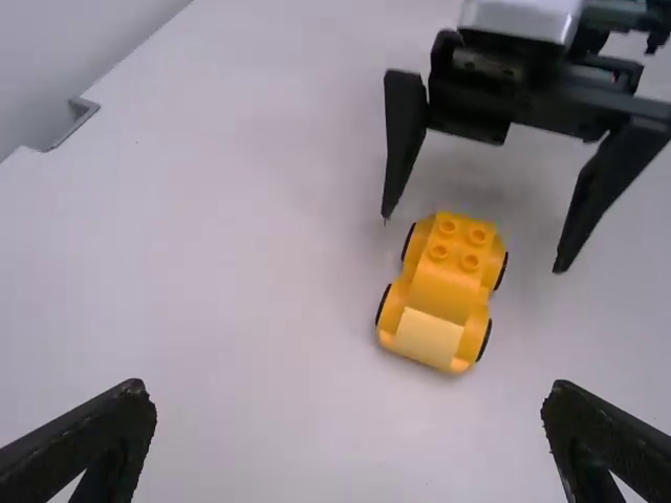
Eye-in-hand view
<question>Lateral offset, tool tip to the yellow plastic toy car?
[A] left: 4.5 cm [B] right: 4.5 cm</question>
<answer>[B]</answer>
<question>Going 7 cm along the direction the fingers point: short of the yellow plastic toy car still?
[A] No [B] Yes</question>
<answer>[B]</answer>
